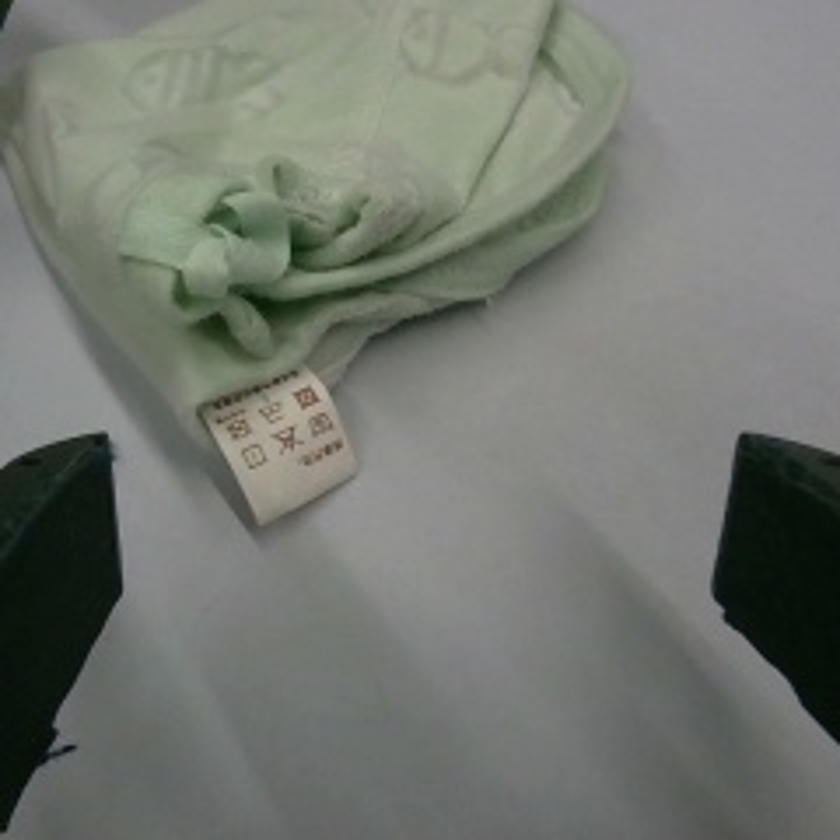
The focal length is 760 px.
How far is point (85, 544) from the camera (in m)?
0.08
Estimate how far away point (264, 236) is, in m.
0.12
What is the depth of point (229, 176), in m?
0.12
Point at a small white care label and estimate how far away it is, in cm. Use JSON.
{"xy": [274, 428], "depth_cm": 12.7}
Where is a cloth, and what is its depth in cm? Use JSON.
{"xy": [302, 166], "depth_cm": 14.1}
